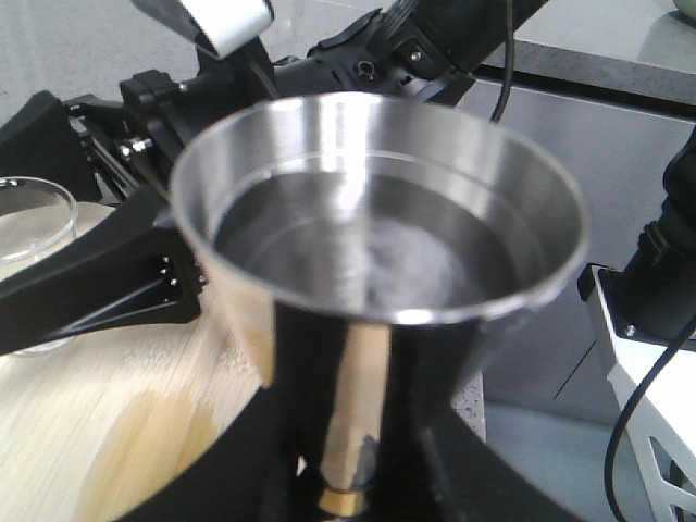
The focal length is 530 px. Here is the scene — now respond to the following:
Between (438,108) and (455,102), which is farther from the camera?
(455,102)

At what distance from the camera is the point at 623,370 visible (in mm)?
432

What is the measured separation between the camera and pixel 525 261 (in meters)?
0.09

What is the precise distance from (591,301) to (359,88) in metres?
0.35

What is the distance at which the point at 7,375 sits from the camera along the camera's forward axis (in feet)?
0.74

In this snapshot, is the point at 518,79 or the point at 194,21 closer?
the point at 194,21

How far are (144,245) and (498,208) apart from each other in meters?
0.13

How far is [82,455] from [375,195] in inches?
6.73

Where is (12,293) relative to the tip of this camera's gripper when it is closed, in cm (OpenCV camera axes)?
(-10.8, -1.6, 5.8)

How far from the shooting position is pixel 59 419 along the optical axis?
0.21 m

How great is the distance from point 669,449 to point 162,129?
17.40 inches

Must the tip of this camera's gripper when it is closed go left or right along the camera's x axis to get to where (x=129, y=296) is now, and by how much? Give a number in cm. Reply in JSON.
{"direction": "left", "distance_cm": 8.2}

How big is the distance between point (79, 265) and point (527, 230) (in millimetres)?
150

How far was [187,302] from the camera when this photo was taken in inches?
8.31

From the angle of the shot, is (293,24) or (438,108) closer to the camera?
(438,108)

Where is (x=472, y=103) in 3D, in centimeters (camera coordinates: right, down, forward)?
(16.7, -18.2, 72.4)

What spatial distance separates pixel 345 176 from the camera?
10.3 cm

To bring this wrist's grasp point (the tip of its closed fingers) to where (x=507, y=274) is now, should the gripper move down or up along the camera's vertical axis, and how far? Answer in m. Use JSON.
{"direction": "up", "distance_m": 0.027}

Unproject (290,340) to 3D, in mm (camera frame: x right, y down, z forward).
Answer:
(-6, 11, 56)

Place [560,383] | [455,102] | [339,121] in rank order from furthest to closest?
[560,383] > [455,102] > [339,121]

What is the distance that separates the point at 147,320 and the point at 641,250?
0.39m

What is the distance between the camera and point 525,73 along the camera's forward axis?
700 millimetres

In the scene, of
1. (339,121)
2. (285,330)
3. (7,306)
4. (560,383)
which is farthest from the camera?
(560,383)

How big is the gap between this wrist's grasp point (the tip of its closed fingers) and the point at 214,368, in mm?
140

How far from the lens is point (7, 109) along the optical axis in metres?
0.40

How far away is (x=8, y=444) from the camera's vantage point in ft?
0.67

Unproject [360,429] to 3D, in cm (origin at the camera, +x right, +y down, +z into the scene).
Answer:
(0.1, 2.3, 6.6)
